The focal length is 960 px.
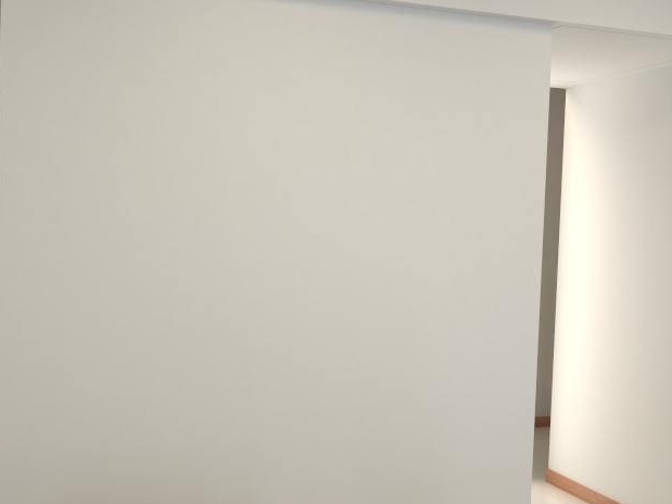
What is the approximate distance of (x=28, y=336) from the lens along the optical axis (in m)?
3.93

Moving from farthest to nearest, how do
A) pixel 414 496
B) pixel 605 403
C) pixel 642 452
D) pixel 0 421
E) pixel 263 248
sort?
pixel 605 403
pixel 642 452
pixel 414 496
pixel 263 248
pixel 0 421

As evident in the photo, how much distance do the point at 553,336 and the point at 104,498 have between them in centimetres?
544

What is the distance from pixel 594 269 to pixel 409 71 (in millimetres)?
2498

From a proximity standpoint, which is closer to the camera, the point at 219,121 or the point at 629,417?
the point at 219,121

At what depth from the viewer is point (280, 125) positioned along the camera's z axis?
422 centimetres

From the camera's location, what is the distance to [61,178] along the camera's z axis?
12.9 ft

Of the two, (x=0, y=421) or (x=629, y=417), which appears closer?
(x=0, y=421)

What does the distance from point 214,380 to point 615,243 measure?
3.03 meters

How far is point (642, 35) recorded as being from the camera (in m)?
4.77

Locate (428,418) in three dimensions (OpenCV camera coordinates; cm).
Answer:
(43, 78, 450)

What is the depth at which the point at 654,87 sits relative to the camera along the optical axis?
572 cm

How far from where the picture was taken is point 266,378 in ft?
13.9

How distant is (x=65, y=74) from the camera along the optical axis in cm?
393

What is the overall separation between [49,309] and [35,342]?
147 millimetres

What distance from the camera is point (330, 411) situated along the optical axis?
14.2ft

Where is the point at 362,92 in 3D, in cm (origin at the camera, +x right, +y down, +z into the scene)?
(12, -72, 433)

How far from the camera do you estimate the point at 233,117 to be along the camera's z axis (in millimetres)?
4152

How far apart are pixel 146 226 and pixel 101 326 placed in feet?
1.49

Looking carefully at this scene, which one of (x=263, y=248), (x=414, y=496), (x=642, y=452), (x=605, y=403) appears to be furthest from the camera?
(x=605, y=403)

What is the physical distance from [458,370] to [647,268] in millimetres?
1819

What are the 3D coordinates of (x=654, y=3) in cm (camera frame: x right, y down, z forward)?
(156, -122, 469)
